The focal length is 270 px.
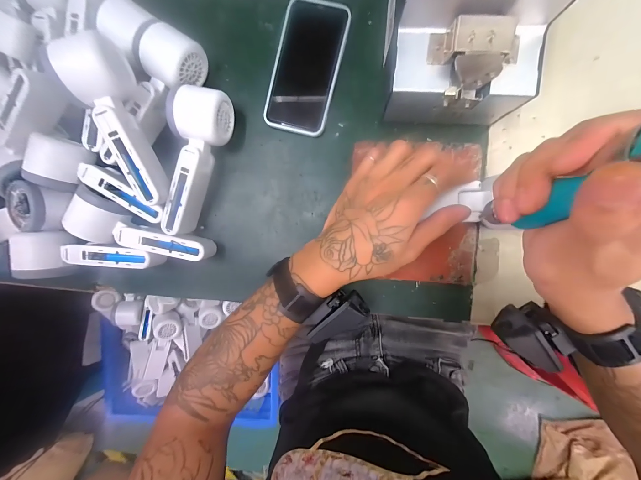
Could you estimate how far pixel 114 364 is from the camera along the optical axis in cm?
71.5

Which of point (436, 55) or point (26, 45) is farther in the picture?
point (26, 45)

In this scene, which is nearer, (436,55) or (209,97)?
(436,55)

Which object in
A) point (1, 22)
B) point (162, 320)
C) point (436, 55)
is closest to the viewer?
point (436, 55)

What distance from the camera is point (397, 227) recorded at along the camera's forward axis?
227 millimetres

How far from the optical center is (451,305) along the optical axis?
32.9 cm

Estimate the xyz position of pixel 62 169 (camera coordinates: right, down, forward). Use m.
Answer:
(-0.300, -0.081, 0.317)

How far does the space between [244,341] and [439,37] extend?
0.33 meters

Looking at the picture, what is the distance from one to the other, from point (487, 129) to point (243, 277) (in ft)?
1.10

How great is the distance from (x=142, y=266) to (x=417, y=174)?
314mm

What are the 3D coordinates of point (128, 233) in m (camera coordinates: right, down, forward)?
(-0.216, -0.007, 0.308)

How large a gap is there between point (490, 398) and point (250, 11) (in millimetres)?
1343

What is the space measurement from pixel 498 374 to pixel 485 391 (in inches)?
3.38

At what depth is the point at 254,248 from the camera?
0.35 meters

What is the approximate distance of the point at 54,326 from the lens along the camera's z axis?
0.57 meters

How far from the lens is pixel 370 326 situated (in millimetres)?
460

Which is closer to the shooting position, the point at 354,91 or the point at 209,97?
the point at 209,97

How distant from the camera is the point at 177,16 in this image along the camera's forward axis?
32.5cm

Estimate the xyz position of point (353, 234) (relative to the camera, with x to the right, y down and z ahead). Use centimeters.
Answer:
(2.9, -0.5, 24.1)

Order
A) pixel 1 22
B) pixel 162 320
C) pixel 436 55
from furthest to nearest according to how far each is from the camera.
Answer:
1. pixel 162 320
2. pixel 1 22
3. pixel 436 55

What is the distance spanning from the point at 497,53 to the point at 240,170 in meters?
0.28

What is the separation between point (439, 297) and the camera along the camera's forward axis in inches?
12.98

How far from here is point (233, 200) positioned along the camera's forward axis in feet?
1.13
